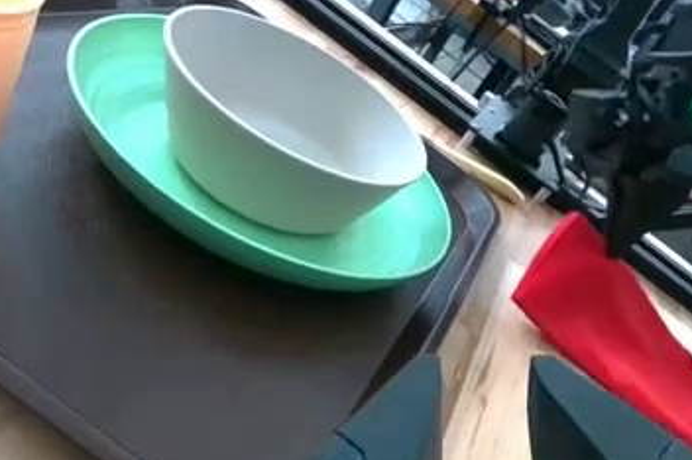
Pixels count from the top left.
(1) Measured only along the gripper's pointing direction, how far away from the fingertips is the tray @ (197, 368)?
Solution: 0.159 m
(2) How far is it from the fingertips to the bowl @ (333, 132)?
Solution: 0.383 m
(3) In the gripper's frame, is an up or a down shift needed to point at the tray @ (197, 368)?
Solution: down
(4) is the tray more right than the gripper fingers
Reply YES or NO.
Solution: NO
